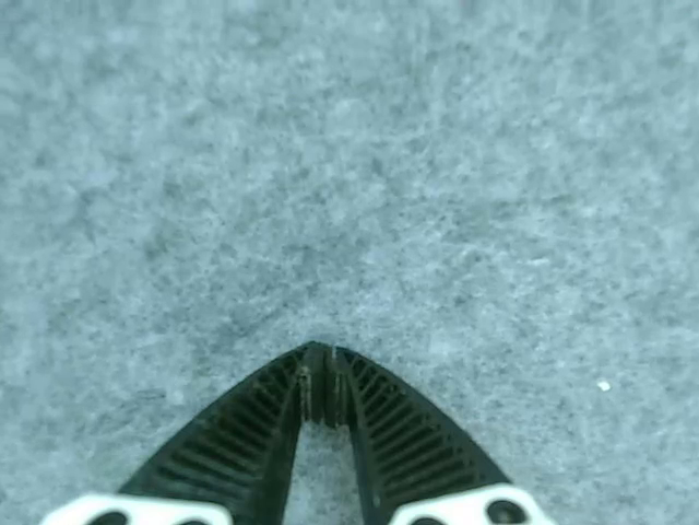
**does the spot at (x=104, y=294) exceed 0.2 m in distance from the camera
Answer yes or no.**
No

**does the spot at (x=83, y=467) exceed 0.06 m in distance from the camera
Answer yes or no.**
Yes

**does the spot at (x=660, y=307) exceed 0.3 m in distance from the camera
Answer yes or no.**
No

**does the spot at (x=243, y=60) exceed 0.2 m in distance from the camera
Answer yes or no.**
No

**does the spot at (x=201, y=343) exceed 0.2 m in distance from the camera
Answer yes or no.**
No

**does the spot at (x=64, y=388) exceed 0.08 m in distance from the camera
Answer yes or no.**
Yes

